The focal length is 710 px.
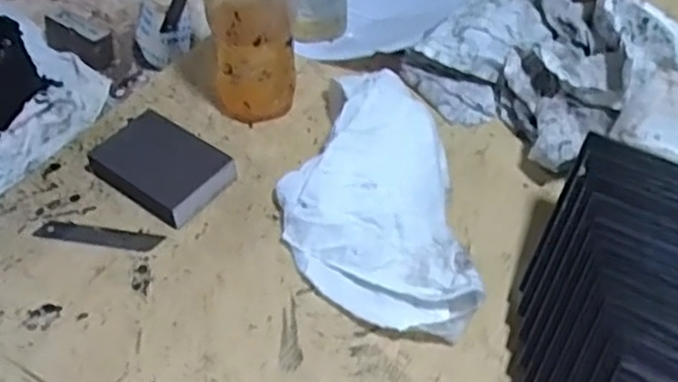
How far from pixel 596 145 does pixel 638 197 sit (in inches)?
1.97

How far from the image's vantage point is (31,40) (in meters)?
0.71

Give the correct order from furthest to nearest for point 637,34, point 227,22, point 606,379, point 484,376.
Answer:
point 637,34, point 227,22, point 484,376, point 606,379

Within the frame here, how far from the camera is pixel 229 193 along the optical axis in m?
0.58

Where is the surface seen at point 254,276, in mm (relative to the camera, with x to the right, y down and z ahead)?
(-62, 63, 524)

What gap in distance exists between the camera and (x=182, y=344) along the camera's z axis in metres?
0.49

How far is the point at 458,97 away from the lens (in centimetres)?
63.8

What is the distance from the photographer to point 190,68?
0.68 m

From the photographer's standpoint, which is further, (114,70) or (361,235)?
(114,70)

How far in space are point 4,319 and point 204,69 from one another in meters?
0.28

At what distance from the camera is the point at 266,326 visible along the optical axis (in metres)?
0.50

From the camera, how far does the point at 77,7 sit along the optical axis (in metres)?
0.78

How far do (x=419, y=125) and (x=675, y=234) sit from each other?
0.681ft

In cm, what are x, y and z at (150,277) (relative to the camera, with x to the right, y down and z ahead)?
(-13.9, 6.4, 52.3)

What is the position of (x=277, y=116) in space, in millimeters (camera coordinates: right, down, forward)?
(-54, -66, 629)

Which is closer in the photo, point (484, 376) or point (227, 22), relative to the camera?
point (484, 376)

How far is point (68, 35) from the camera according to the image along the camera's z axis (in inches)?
27.43

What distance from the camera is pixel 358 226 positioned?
52.1 cm

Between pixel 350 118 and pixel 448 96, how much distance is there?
121 mm

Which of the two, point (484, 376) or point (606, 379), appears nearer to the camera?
point (606, 379)

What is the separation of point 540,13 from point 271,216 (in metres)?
0.33

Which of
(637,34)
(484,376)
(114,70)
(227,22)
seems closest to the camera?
(484,376)

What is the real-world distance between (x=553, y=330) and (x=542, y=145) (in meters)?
0.17
